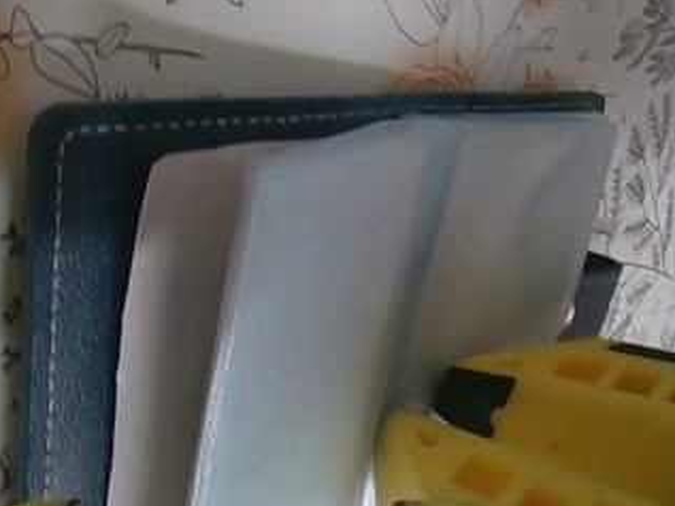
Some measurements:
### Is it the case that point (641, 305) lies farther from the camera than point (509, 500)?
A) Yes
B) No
A

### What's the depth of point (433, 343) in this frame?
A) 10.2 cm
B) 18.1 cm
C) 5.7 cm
B

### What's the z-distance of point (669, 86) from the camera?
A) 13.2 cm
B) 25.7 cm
B

